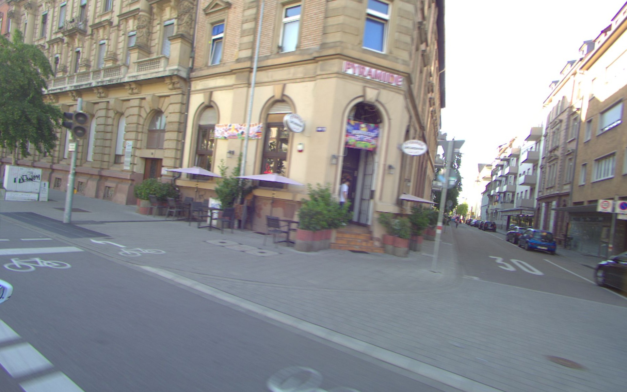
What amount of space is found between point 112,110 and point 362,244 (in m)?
16.0

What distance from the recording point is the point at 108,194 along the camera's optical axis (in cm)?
1858

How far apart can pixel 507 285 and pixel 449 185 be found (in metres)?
3.05

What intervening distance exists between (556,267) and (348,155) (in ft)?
34.9

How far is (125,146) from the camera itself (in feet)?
57.3

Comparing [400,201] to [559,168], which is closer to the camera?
[400,201]

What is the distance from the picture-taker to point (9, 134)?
13.8 metres

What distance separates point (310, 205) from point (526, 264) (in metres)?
10.7

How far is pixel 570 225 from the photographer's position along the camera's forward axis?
2606cm

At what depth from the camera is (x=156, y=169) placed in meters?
16.9

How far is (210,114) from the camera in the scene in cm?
1448

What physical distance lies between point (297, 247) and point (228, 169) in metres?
5.58

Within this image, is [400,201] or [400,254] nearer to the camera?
[400,254]

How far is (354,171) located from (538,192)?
33679 mm

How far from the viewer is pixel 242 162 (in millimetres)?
12909

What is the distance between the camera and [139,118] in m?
17.0

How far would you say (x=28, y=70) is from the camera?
14.7 metres

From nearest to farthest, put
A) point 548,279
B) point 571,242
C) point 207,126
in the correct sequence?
point 548,279 < point 207,126 < point 571,242

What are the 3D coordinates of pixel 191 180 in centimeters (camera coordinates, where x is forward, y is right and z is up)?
(1479, -566, 109)

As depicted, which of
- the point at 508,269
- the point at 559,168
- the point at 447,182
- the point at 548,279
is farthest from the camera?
the point at 559,168

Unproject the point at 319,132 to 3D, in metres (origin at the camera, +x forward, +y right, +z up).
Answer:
(11.07, 0.17, 2.39)

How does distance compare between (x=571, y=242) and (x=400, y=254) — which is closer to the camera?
(x=400, y=254)

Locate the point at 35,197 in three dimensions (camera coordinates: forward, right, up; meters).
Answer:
(14.61, -12.68, 0.33)
